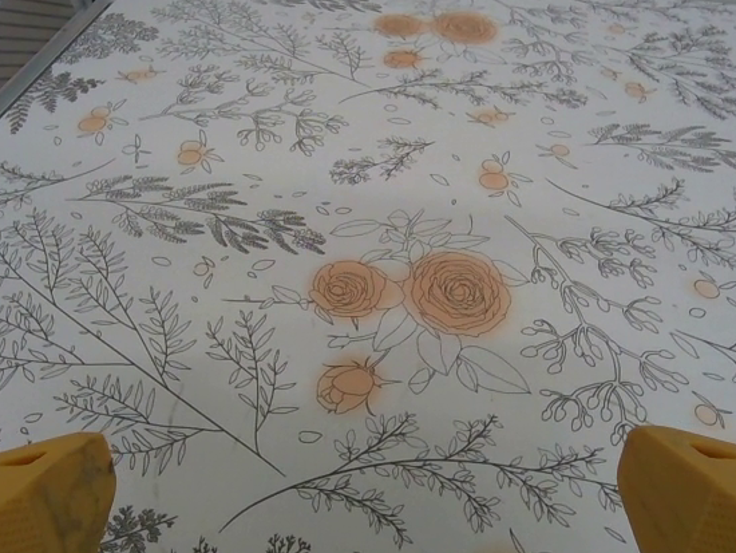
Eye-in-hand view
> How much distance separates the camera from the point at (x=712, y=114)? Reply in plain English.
Along the camera's viewing axis, the point at (x=712, y=114) is 276 millimeters out.
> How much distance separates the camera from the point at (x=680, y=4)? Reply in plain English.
Along the camera's viewing axis, the point at (x=680, y=4) is 353 millimeters out.
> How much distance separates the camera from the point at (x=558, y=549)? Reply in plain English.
Along the camera's viewing axis, the point at (x=558, y=549) is 149 millimeters out.
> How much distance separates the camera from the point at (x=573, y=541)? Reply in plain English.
Along the camera's viewing axis, the point at (x=573, y=541) is 150 millimeters out.
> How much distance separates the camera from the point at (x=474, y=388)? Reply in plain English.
Along the camera's viewing axis, the point at (x=474, y=388) is 177 millimeters out.
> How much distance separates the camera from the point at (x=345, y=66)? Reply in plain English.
Along the camera's viewing axis, the point at (x=345, y=66) is 293 millimeters out.
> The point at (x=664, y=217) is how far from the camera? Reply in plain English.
The camera is separated from the point at (x=664, y=217) by 229 millimeters.
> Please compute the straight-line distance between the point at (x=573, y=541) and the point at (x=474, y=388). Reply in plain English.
The Euclidean distance from the point at (x=573, y=541) to the point at (x=474, y=388) measures 51 millimeters.
